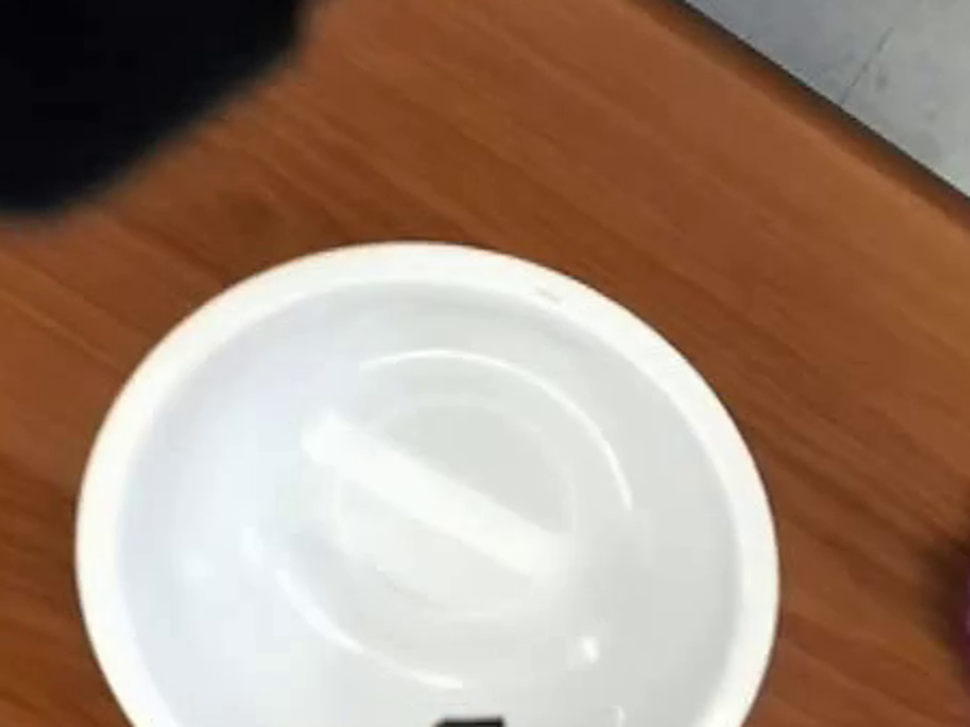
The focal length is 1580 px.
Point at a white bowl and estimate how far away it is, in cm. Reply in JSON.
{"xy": [424, 523], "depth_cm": 53.9}
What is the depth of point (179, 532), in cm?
50.5
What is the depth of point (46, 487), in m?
0.552
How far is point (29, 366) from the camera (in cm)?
53.3
